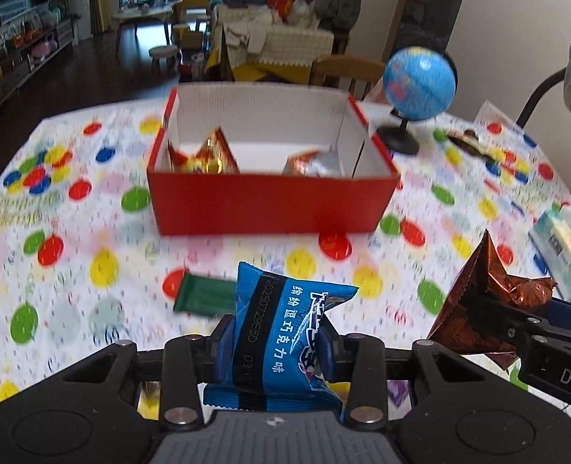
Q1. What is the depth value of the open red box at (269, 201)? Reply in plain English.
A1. About 34.1cm.

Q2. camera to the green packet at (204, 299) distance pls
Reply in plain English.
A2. Somewhere near 31.4cm.

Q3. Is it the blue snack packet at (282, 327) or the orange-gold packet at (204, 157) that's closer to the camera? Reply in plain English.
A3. Closer: the blue snack packet

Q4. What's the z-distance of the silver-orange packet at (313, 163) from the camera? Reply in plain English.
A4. I'd estimate 33.9cm.

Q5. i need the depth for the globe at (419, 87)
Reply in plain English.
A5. Close to 45.5cm.

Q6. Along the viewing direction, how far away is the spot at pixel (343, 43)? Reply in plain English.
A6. 185.8cm, roughly.

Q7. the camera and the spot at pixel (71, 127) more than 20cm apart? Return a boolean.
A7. true

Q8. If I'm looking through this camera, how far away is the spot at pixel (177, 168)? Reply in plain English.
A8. About 37.7cm from the camera.

